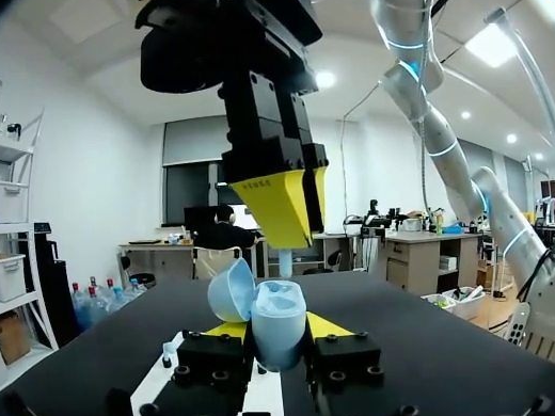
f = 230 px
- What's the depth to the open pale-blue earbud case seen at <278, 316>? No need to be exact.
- 0.1 m
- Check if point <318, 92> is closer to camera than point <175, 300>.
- no
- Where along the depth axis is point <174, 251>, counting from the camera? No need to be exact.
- 2.6 m
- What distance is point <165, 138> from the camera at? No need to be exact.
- 3.0 m
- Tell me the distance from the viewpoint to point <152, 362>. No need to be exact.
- 0.2 m
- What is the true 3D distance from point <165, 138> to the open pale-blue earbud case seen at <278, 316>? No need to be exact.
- 3.6 m
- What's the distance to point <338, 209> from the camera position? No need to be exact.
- 2.9 m
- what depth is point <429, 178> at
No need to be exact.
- 2.8 m
